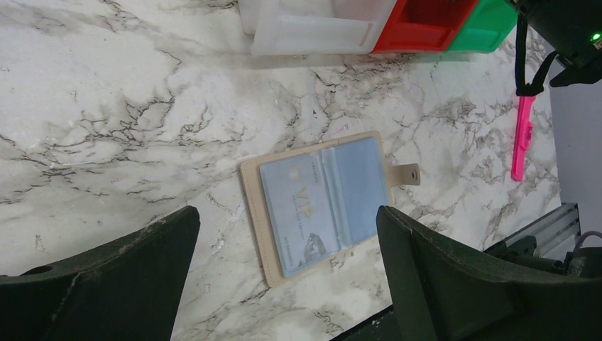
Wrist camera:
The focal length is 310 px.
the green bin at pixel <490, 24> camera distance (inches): 14.4
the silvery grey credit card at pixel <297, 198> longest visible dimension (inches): 3.6
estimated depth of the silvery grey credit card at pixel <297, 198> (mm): 258
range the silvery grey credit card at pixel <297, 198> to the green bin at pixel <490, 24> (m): 0.323
